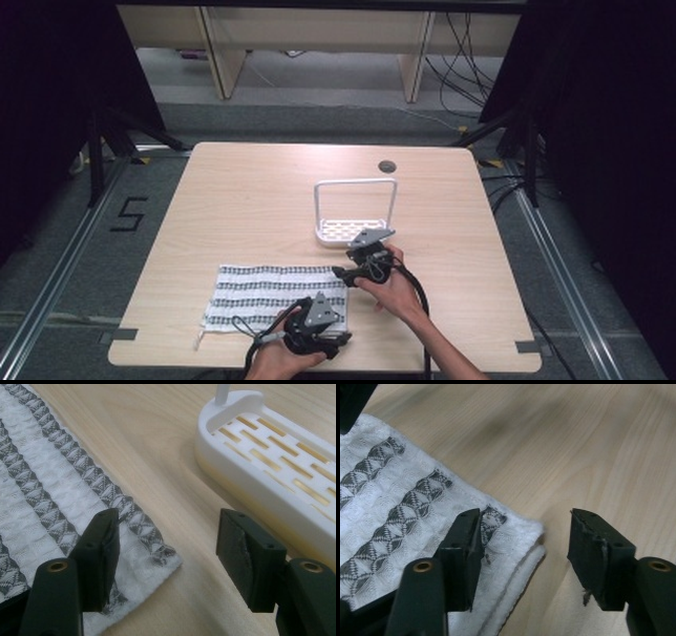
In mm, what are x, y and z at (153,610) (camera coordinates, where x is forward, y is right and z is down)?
(110, -7, 49)

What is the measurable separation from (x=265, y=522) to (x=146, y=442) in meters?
0.096

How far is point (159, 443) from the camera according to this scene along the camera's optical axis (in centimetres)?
16.6

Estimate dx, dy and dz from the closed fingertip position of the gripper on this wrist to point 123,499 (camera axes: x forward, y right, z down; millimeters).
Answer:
(20, -25, -14)

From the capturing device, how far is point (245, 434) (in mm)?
160

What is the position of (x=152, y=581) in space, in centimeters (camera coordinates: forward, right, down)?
(10.9, -0.7, 3.5)

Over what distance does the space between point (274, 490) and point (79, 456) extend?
0.394 feet

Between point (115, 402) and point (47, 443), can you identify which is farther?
point (115, 402)

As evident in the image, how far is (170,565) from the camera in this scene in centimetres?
11.5

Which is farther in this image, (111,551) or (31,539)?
(31,539)

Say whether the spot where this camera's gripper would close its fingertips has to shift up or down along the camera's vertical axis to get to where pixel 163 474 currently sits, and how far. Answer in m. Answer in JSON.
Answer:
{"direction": "up", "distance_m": 0.032}

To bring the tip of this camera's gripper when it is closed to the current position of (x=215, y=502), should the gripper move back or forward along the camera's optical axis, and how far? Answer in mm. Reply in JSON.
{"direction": "forward", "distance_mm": 29}

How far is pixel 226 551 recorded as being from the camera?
9.3 cm

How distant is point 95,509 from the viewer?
13.2cm

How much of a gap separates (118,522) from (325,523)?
0.096 meters

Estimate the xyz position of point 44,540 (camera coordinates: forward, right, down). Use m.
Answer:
(0.122, -0.069, 0.017)

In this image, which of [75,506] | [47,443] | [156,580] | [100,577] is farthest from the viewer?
[47,443]

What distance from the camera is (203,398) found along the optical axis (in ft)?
0.631

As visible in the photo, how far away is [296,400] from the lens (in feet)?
0.629

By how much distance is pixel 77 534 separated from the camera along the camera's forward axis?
0.124 meters

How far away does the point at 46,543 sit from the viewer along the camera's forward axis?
12.1cm

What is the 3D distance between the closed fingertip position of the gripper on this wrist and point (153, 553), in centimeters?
1.5

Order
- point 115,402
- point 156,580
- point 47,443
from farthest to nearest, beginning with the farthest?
point 115,402, point 47,443, point 156,580

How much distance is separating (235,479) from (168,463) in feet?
0.153

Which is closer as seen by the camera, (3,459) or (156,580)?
(156,580)

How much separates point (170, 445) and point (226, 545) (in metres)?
0.096

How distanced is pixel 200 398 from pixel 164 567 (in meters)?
0.146
